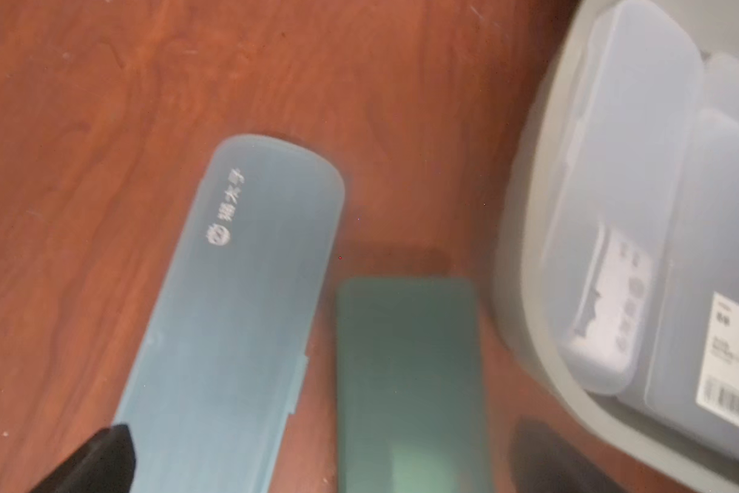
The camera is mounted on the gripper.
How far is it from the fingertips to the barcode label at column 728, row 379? 23 centimetres
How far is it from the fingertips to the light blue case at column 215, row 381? 11 centimetres
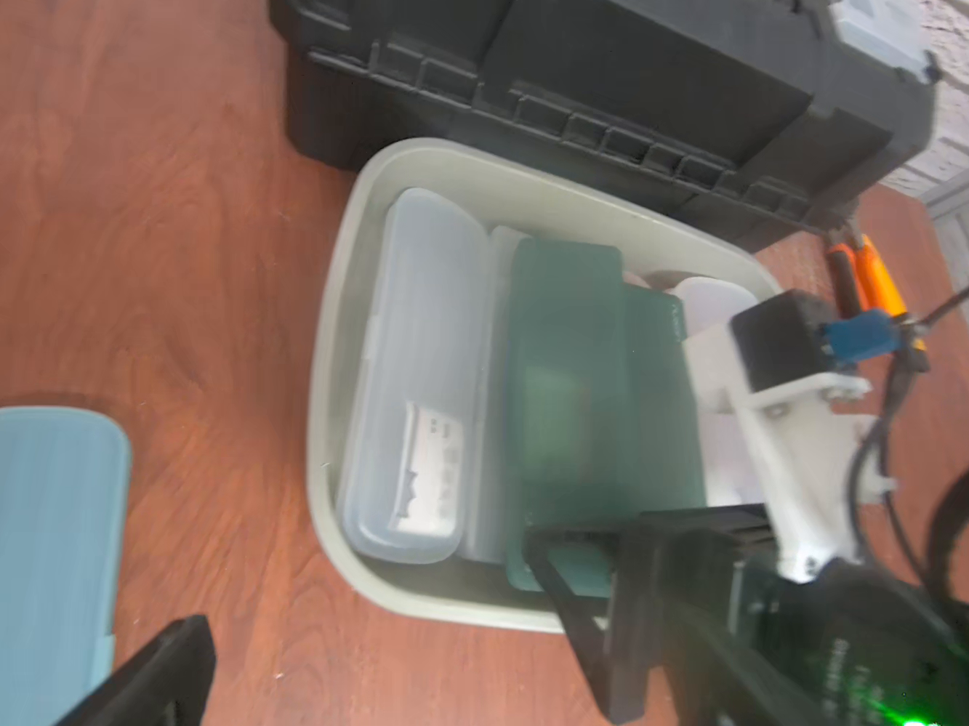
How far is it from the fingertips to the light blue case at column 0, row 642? 22 centimetres
